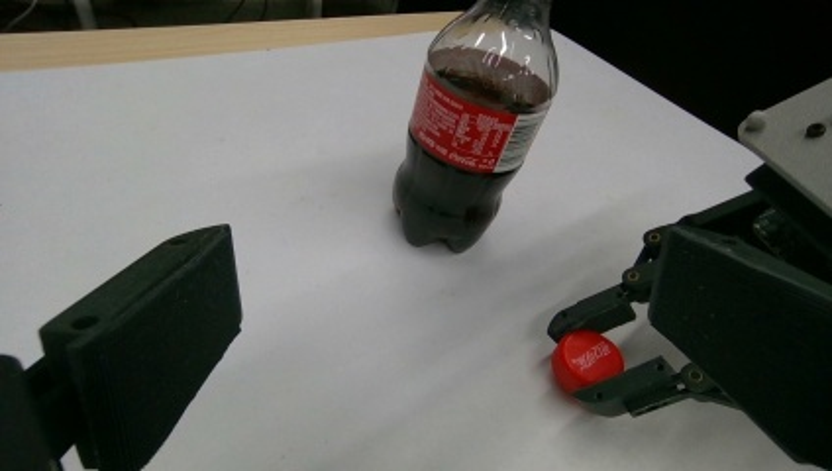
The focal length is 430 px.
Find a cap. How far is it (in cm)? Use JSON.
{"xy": [587, 358], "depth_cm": 19.6}
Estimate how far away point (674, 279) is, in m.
0.088
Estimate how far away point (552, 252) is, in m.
0.275
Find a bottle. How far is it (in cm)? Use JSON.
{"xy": [471, 148], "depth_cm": 19.9}
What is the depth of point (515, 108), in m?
0.186
